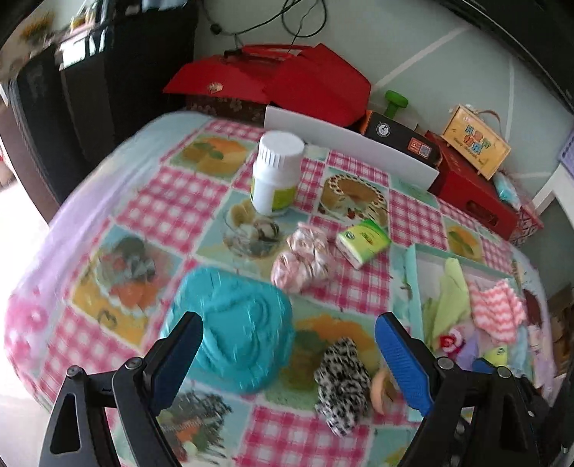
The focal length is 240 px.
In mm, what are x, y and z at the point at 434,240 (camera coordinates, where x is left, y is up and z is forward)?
(-250, -8, 343)

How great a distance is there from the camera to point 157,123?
40.4cm

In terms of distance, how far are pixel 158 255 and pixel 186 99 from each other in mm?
586

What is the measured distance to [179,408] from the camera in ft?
0.51

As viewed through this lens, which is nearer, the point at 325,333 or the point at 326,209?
the point at 325,333

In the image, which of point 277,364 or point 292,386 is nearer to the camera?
point 277,364

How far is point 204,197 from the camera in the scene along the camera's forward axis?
0.31 m

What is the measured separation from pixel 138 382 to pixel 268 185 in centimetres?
23.3

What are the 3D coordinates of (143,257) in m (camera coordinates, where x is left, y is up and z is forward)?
(0.166, -0.025, 0.235)

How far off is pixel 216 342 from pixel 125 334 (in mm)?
140

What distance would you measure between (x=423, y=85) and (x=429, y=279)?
0.62 meters

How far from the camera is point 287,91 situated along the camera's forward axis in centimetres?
42.8

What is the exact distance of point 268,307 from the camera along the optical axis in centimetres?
14.9

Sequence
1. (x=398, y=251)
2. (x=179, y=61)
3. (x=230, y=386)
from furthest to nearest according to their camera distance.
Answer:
(x=179, y=61) > (x=398, y=251) > (x=230, y=386)

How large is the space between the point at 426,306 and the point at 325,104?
0.41 m

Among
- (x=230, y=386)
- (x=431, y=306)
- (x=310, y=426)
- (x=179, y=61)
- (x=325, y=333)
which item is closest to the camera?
(x=230, y=386)

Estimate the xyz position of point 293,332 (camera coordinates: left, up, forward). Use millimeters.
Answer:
(-5, -67, 149)

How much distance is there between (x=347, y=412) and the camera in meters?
0.14

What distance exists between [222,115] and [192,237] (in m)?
0.50

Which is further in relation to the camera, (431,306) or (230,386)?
(431,306)

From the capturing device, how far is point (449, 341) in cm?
20.4

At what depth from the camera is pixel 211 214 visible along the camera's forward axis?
0.962 feet

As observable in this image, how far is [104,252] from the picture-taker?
222 mm
